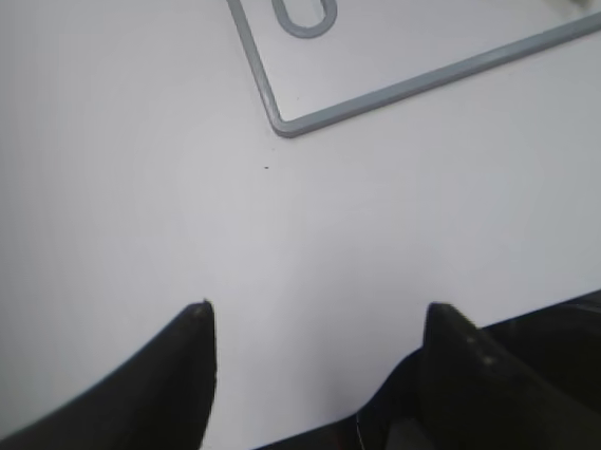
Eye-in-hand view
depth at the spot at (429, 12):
0.335 meters
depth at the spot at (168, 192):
0.330 meters
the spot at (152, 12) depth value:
0.345 meters
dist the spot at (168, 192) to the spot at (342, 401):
0.167 meters
